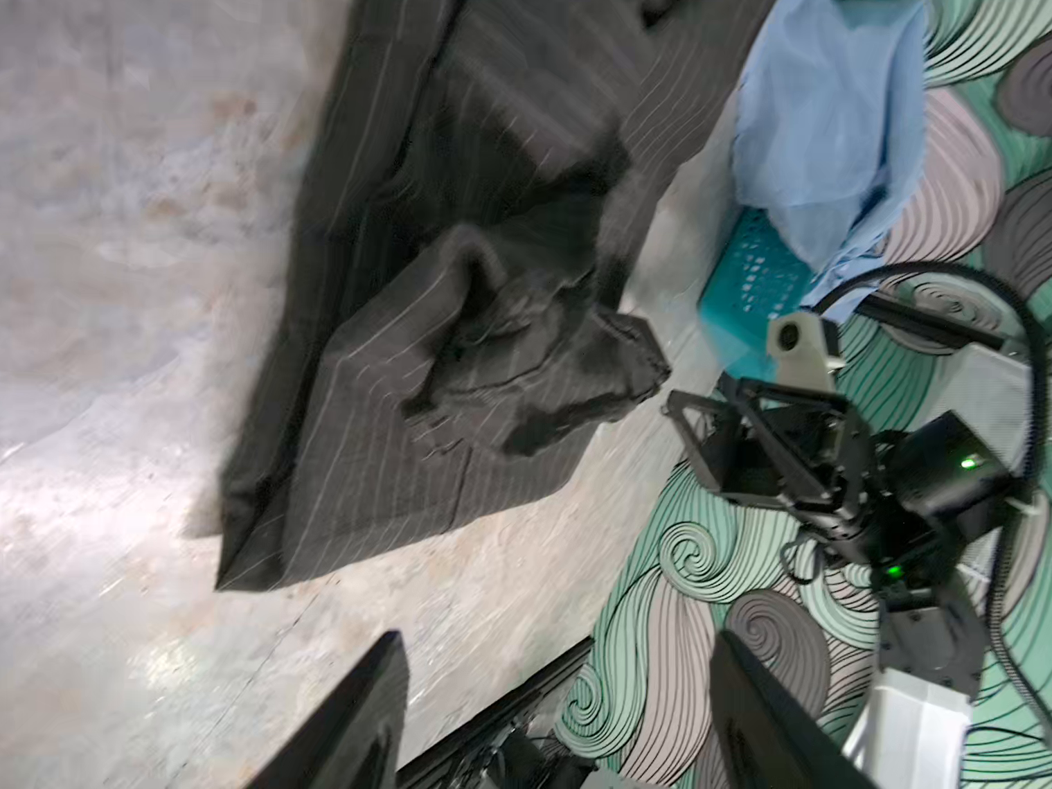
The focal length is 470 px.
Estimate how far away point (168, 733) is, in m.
0.211
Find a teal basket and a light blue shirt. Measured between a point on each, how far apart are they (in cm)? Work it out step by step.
Teal basket: at (753, 289), depth ≈ 51.2 cm
Light blue shirt: at (825, 102), depth ≈ 38.9 cm
Offset in the image plane ≈ 12.4 cm
Depth offset = 51.2 - 38.9 = 12.3 cm
Straight-line distance = sqrt(offset in the image plane^2 + depth offset^2) = sqrt(12.4^2 + 12.3^2) = 17.5 cm
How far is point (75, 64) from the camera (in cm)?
11.3
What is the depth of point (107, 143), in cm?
12.3
